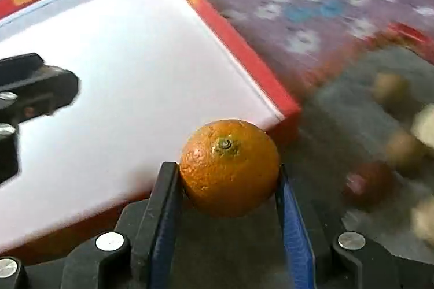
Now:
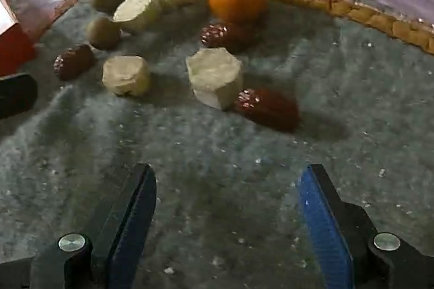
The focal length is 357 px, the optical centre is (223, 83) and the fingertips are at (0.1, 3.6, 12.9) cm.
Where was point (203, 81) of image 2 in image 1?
out of view
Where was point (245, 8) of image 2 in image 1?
out of view
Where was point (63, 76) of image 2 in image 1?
[357, 200]
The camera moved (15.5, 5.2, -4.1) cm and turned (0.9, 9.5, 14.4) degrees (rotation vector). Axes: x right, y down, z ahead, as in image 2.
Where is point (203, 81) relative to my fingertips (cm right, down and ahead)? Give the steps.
In image 1: out of view, so can't triangulate
Depth by eye ≈ 17.9 cm
Right of the camera = (x - centre x) × depth / focal length = (203 - 223) × 17.9 / 357 = -1.0 cm
Down from the camera = (y - centre y) × depth / focal length = (81 - 83) × 17.9 / 357 = -0.1 cm
Offset = (right, down, depth) - fingertips = (-1.0, -0.1, 17.9) - (0.1, 3.6, 12.9) = (-1.1, -3.7, 5.0) cm
If I closed now, would that point be between the fingertips? no
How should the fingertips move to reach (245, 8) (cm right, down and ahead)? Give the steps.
In image 1: out of view, so can't triangulate
Depth by eye ≈ 20.6 cm
Right of the camera = (x - centre x) × depth / focal length = (245 - 223) × 20.6 / 357 = 1.3 cm
Down from the camera = (y - centre y) × depth / focal length = (8 - 83) × 20.6 / 357 = -4.3 cm
Offset = (right, down, depth) - fingertips = (1.3, -4.3, 20.6) - (0.1, 3.6, 12.9) = (1.2, -7.9, 7.7) cm
If I closed now, would that point be between the fingertips? no
